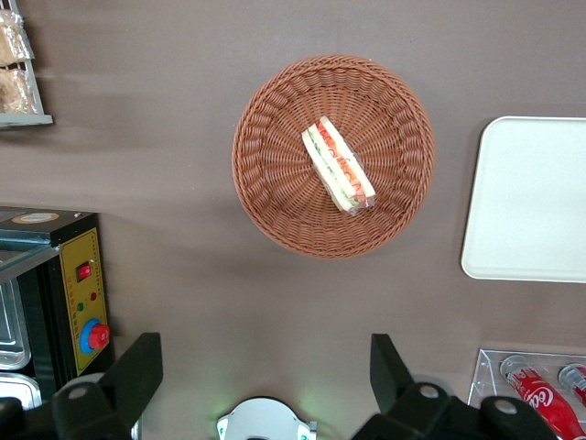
Prompt: From where the camera is, is the point at <545, 332> the more distant one compared to the point at <534, 149>?
Response: yep

Prompt: From where the camera is, is the point at <73, 277> the more distant one compared to the point at <231, 365>?
Response: nope

Prompt: From where the camera is, is the point at <442, 182> the more distant one compared to the point at <308, 331>?
Response: nope

Prompt: Range to the point at <56, 214> in inches? Round it.
Response: 23 in

Prompt: Judging from the image, how far is the point at <534, 149> from the point at <56, 214> in inches? Round it.
Response: 31 in

